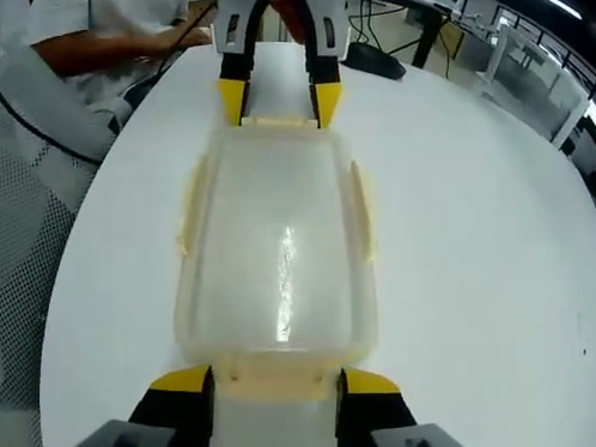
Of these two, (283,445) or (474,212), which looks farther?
(474,212)

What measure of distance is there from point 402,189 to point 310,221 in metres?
0.086

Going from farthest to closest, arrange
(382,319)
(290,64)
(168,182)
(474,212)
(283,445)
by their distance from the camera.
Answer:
(290,64), (474,212), (168,182), (382,319), (283,445)

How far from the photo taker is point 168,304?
12.8 centimetres

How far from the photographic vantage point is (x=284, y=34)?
132.9 centimetres

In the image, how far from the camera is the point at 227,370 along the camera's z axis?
0.101 metres

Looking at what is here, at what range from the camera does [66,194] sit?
6.31 inches

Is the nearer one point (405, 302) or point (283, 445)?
point (283, 445)

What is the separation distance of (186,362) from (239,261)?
0.222ft

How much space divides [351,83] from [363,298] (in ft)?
0.851

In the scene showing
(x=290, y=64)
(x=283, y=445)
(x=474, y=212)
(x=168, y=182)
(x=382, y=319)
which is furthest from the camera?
(x=290, y=64)

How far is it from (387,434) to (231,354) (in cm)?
9.3

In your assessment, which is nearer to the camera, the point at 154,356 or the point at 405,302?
the point at 154,356

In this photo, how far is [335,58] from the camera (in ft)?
0.547

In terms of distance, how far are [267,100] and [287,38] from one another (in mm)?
1582

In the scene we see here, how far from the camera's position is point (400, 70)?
29.6 cm

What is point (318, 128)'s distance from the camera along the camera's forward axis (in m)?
0.214

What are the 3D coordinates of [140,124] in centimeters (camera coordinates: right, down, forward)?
(-15.7, -10.7, 20.8)

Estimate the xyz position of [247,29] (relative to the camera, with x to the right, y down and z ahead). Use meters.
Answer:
(-0.034, -0.153, 0.151)

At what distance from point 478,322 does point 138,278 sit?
0.788 ft

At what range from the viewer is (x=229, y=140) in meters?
0.198

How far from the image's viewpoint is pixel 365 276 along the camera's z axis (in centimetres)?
15.1

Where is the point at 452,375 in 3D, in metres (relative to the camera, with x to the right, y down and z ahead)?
(0.108, 0.097, 0.123)
